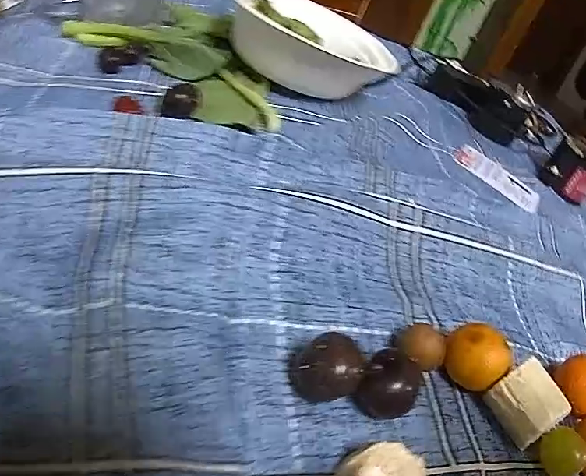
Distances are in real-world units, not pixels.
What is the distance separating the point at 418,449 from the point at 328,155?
0.634ft

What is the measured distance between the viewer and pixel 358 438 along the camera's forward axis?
0.173 metres

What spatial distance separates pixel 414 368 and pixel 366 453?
42 mm

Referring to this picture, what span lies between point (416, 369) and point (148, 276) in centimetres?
11.7

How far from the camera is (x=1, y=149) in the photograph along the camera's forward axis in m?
0.221

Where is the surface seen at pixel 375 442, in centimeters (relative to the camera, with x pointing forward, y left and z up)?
(17.5, -3.3, -7.9)

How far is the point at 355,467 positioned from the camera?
15.1 cm

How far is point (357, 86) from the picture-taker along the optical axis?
37.6 cm

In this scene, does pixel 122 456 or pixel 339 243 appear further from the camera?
pixel 339 243

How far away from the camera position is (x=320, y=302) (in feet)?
0.721

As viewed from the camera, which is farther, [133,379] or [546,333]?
[546,333]

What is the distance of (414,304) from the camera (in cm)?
24.2

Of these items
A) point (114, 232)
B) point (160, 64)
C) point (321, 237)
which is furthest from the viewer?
point (160, 64)

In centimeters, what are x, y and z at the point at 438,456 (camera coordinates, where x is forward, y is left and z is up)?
(17.8, -6.2, -8.9)

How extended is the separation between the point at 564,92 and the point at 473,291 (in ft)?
15.563

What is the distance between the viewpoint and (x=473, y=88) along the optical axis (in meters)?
0.490

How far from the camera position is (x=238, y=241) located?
22.1cm

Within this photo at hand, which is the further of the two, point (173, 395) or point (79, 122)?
point (79, 122)

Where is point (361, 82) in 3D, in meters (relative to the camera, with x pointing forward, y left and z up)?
(0.369, -0.054, 0.127)

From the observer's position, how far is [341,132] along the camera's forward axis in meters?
0.346

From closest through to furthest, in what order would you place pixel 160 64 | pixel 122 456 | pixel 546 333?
pixel 122 456 < pixel 546 333 < pixel 160 64

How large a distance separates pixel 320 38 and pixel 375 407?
342 mm

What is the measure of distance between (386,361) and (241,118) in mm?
204
